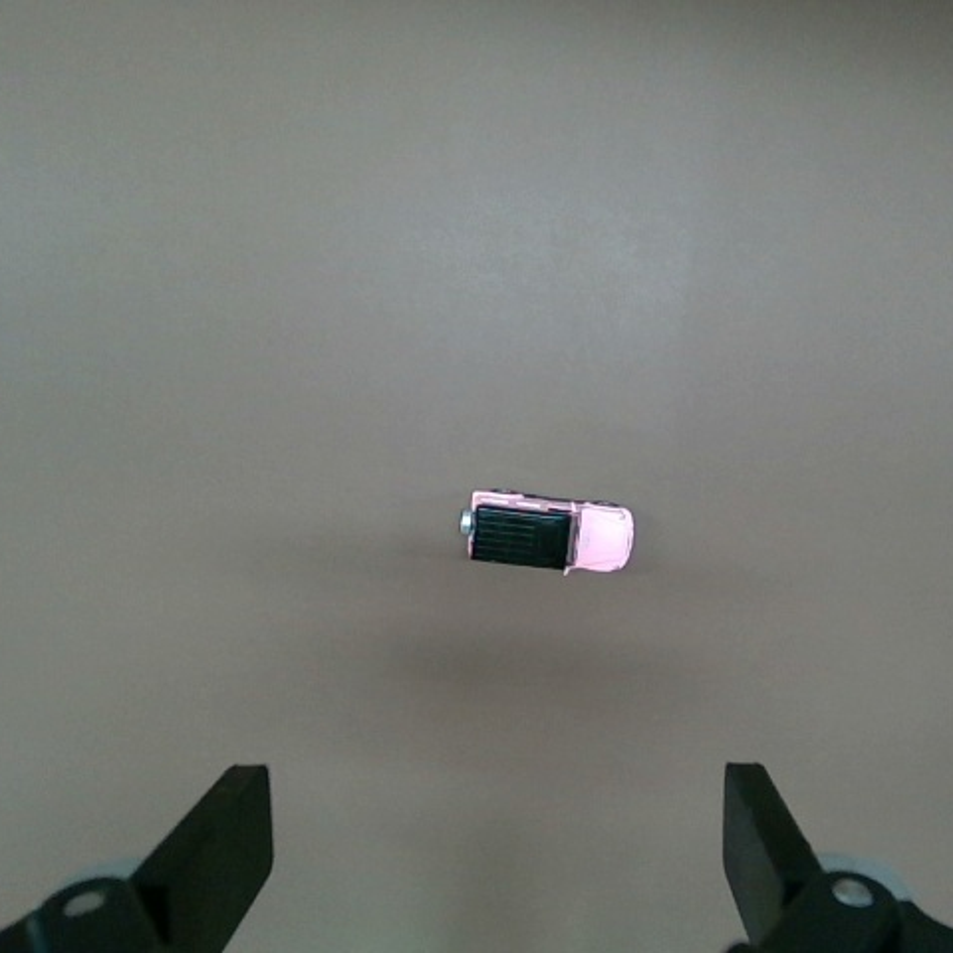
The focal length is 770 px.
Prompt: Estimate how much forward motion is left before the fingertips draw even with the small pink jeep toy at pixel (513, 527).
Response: 40.7 cm

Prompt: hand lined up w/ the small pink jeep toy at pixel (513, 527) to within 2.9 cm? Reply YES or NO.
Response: YES

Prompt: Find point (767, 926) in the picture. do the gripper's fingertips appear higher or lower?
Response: higher

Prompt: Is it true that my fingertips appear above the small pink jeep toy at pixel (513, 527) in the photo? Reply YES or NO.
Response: NO

